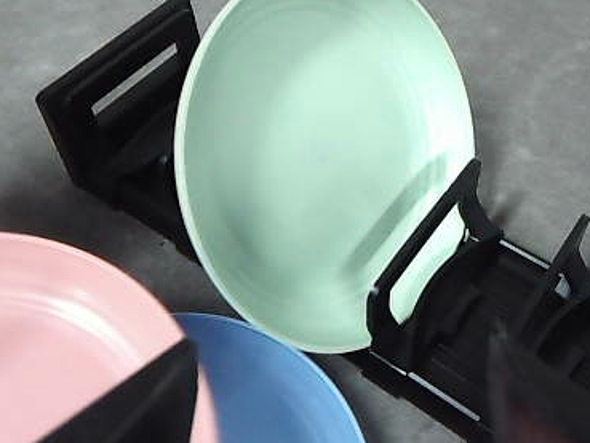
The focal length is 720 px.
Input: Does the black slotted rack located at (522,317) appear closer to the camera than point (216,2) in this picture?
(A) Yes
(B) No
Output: A
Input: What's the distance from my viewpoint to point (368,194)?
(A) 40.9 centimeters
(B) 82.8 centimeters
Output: A
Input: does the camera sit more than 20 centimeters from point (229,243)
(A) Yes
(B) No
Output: A
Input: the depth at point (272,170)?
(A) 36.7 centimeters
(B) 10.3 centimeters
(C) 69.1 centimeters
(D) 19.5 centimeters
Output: A
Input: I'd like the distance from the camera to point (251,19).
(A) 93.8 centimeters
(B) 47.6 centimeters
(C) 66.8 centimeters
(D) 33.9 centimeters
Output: D
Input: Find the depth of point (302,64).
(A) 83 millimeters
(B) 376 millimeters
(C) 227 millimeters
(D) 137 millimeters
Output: B
